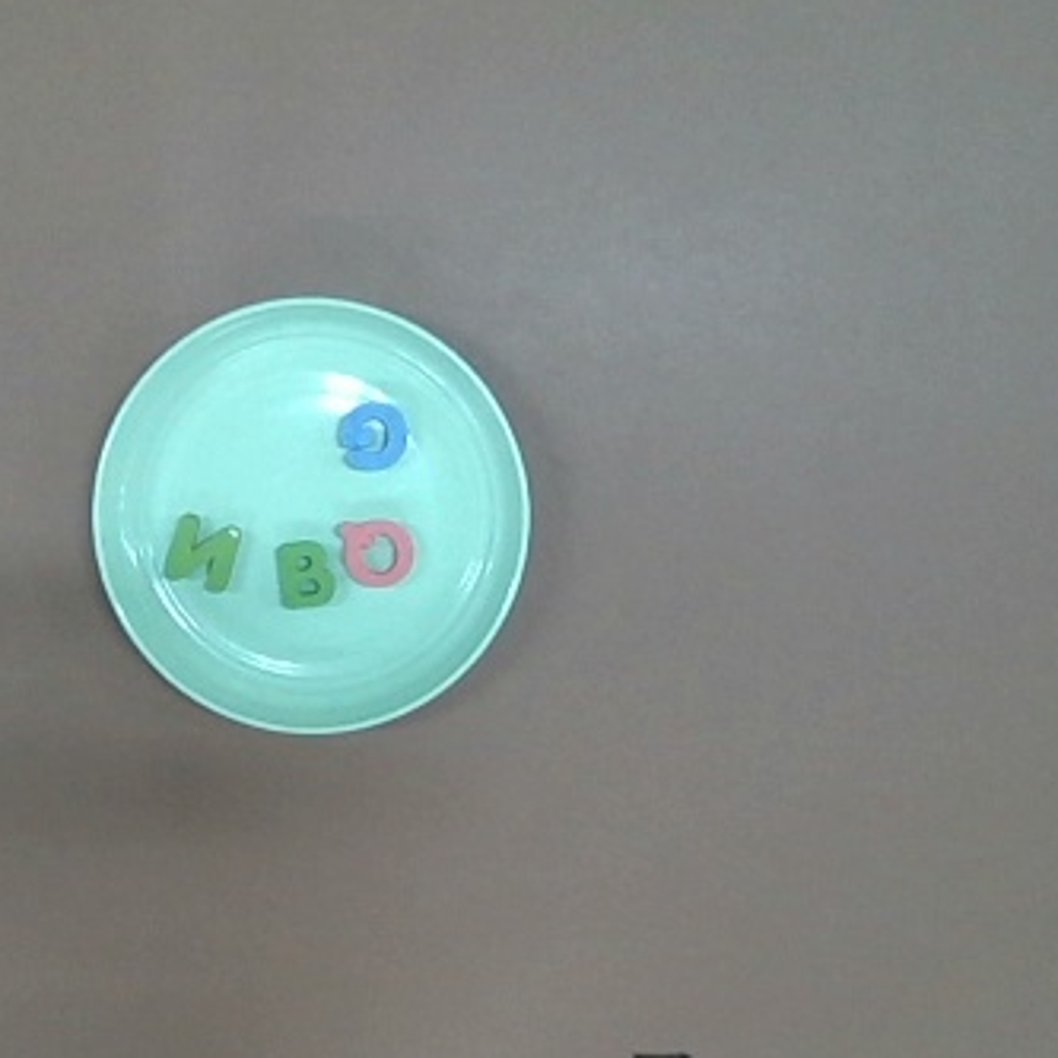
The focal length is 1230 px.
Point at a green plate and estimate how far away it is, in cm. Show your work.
Location: (316, 678)
Edge pixels: (98, 481), (524, 552)
Size in pixels = sqrt((524 - 98)^2 + (552 - 481)^2) = 432 px
Actual size: about 19.7 cm
Depth = focal length * actual size / size in pixels = 1230 * 19.7 / 432 = 56.1 cm
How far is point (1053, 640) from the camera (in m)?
0.582
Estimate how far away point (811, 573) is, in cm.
57.9
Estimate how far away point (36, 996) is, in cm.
62.9
